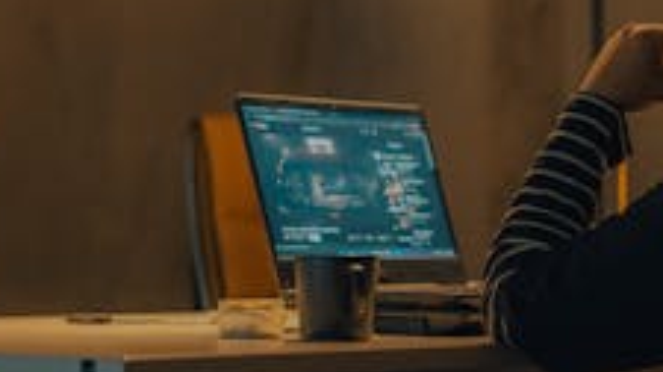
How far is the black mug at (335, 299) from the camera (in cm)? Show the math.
Edge pixels: (295, 297), (375, 297)
Physical span ≈ 8.6 cm
Span in the image = 375 − 295 = 80 px
Focal length ≈ 2190 px
Distance = focal length × physical span / span in the image = 2190 × 8.6 / 80 = 235.4 cm
